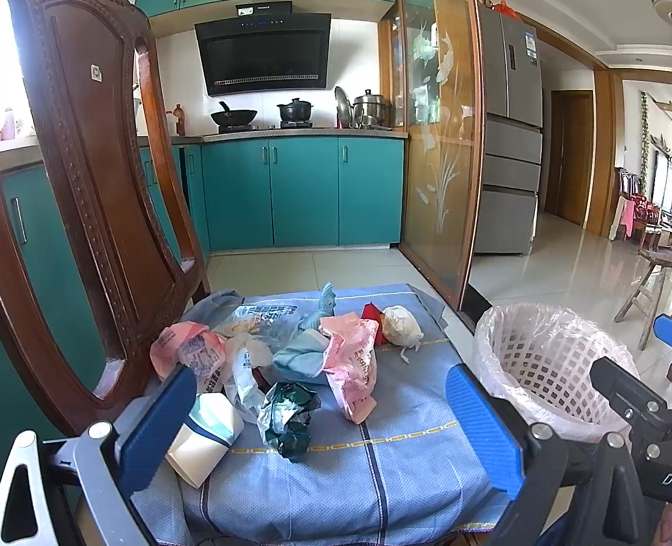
**Depth of the spot at 546,126 from the viewer?**
363.7 cm

**How far away does the spot at 247,517 sit from the point where this was shot?**
19.9 cm

**depth of the spot at 382,263**
186.4 cm

**Need depth of the spot at 219,97 from the camera.**
192.0 cm

**what's the real distance the spot at 380,316 to the spot at 219,97**
223.9 cm

**What's the distance to the spot at 213,348 from the camera position?**
31.4 cm

